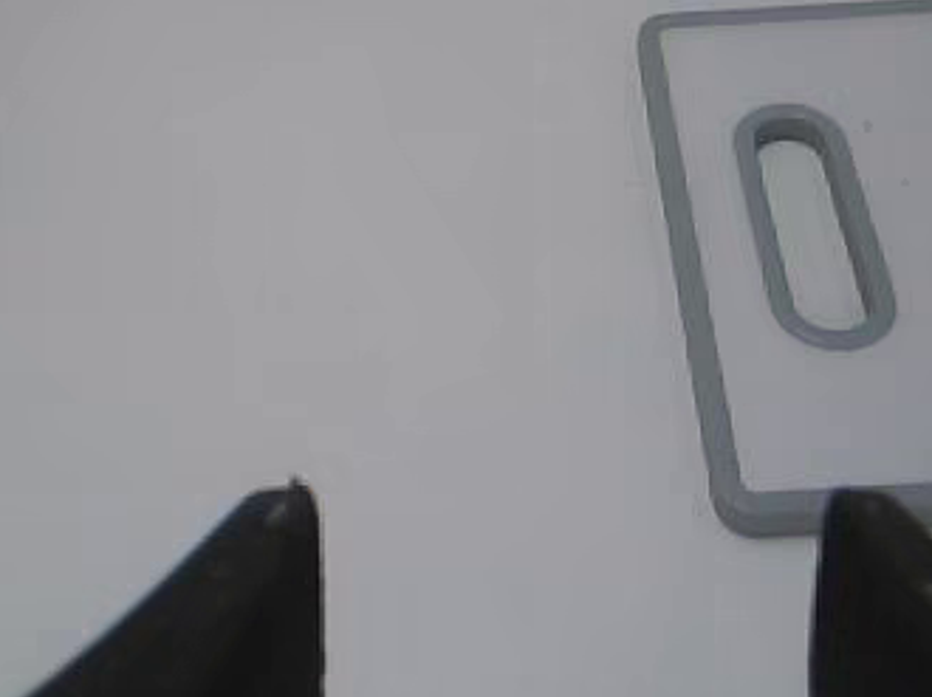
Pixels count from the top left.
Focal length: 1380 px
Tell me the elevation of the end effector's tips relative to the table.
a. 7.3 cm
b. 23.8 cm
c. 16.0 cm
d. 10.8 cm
b.
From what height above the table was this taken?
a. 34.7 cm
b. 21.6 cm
a.
